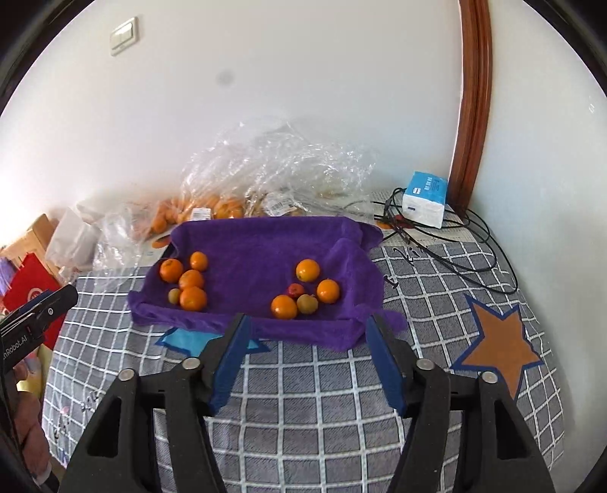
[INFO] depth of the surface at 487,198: 0.432 meters
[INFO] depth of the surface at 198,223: 0.417 meters
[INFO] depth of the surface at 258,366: 0.259 meters
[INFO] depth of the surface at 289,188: 0.451 meters
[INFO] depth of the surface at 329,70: 0.358 meters
